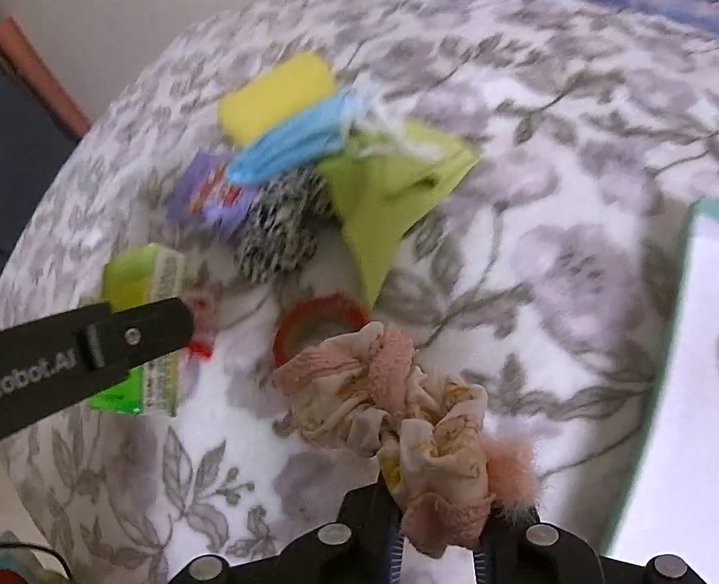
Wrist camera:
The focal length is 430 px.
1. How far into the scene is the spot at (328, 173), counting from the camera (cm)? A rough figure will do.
About 24cm from the camera.
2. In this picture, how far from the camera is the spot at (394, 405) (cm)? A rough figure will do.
10cm from the camera.
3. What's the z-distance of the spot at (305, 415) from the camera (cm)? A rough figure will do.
It's about 12cm away.
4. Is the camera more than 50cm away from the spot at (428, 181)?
no
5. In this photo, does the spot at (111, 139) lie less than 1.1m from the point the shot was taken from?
yes
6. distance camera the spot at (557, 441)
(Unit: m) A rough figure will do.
That's 0.16m.
